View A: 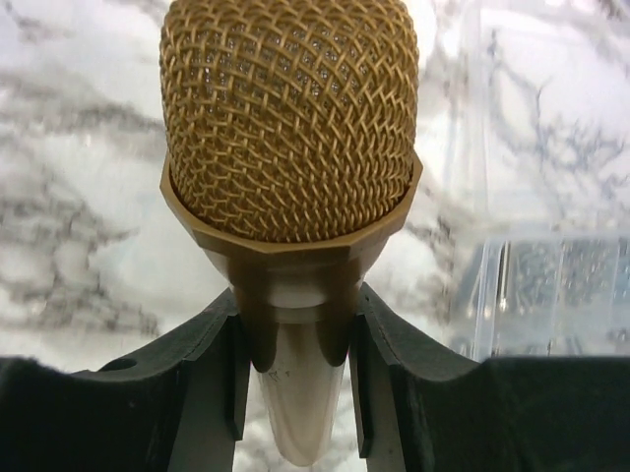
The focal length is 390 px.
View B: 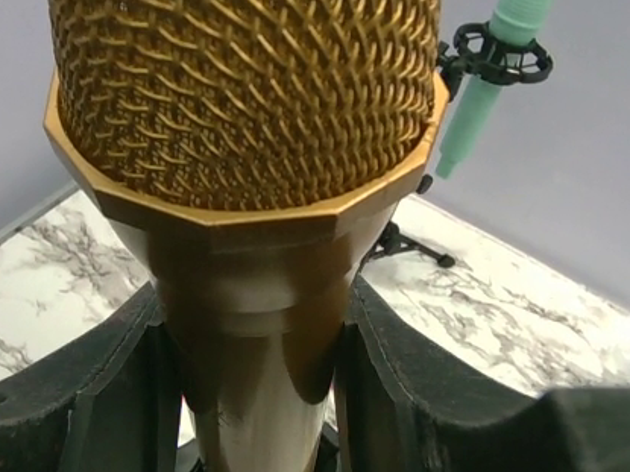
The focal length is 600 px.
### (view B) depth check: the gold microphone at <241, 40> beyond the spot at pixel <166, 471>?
No.

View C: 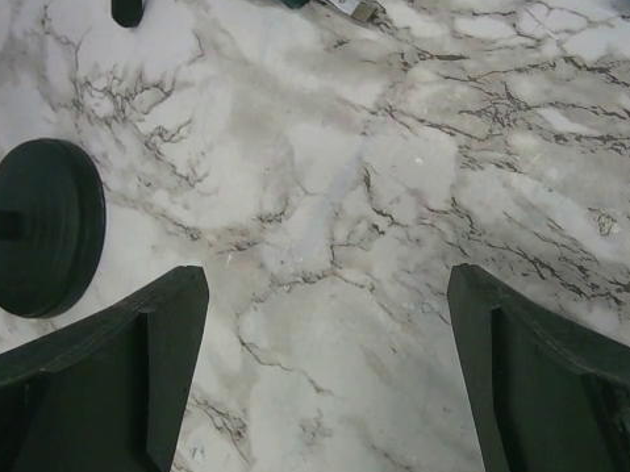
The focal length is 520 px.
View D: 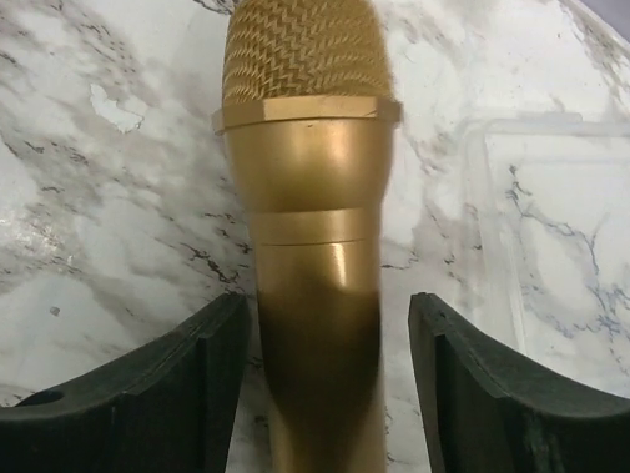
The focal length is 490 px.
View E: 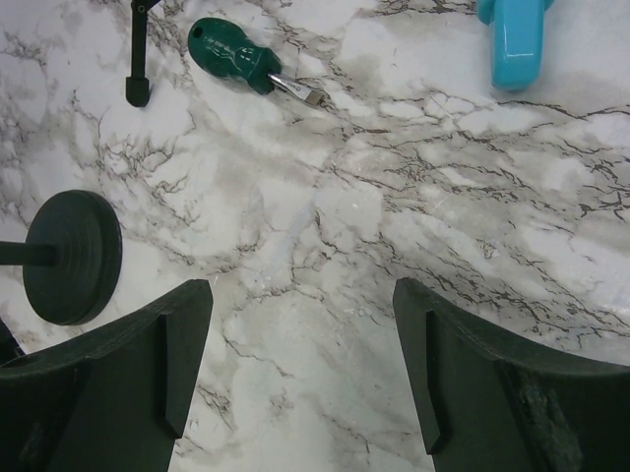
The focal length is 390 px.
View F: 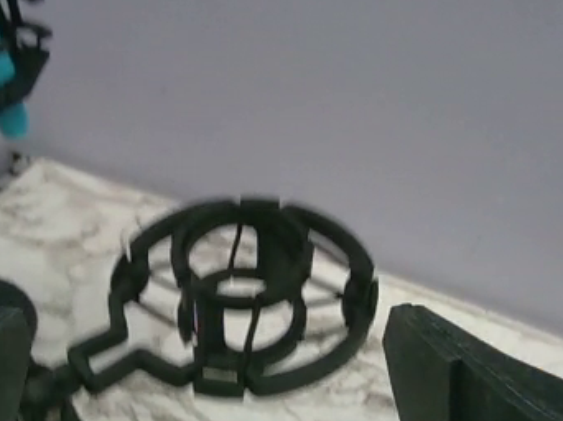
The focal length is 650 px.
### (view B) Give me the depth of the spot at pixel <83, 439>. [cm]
Roughly 6.8cm.

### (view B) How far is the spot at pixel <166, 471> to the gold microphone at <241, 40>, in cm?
roughly 8.5cm

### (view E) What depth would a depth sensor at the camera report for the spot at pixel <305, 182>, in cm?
Roughly 22.8cm.

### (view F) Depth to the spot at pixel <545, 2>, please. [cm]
42.4cm from the camera.

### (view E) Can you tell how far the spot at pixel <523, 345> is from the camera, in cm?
Roughly 8.1cm.

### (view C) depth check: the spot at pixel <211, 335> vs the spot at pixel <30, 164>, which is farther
Farther: the spot at pixel <30, 164>

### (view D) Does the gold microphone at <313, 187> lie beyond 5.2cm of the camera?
Yes.

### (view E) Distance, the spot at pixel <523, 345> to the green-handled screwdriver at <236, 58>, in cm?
About 21.5cm.

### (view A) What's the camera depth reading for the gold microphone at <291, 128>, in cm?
About 6.3cm.

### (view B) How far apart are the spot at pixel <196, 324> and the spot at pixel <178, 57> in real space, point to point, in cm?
It's about 4.8cm.

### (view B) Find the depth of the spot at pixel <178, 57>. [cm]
I'd estimate 6.4cm.

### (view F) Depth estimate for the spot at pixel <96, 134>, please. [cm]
The camera is 67.3cm from the spot at pixel <96, 134>.

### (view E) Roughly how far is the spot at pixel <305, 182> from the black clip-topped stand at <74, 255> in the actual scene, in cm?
The distance is about 19.4cm.

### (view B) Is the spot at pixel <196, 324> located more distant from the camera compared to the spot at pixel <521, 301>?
No.

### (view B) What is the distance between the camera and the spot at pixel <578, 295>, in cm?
76.9cm.

